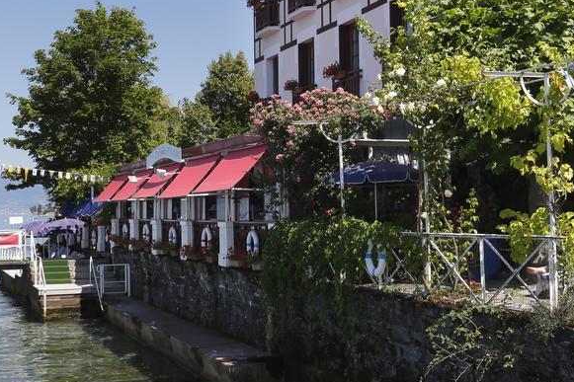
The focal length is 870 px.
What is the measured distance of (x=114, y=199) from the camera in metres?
31.7

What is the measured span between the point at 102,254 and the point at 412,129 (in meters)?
24.9

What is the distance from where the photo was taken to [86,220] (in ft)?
145

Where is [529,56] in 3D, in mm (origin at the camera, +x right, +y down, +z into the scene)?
(4470, -2485, 16040)

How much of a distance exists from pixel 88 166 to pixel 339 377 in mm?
25916

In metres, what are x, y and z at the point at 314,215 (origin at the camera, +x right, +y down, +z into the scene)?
(0.53, 0.47, 16.90)

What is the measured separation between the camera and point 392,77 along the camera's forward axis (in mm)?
13613

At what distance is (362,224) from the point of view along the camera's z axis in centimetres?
1426

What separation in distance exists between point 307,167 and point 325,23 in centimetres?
907

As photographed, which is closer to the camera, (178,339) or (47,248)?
(178,339)

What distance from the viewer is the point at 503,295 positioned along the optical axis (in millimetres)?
11705

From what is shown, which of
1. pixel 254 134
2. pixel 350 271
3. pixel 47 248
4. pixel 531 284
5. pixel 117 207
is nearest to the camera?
pixel 531 284

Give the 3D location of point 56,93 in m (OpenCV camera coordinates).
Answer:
(-10.41, -4.44, 39.54)

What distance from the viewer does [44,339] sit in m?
26.0

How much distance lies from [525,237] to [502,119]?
190 cm

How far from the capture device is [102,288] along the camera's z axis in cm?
3014

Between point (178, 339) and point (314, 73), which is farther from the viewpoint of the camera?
point (314, 73)

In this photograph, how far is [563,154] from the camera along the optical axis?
1655cm

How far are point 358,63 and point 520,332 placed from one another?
14.3m

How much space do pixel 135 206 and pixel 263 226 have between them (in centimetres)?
1322

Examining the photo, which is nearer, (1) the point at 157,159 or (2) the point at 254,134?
(2) the point at 254,134

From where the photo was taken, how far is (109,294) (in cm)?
3093

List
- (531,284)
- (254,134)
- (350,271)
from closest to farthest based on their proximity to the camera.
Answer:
(531,284) < (350,271) < (254,134)
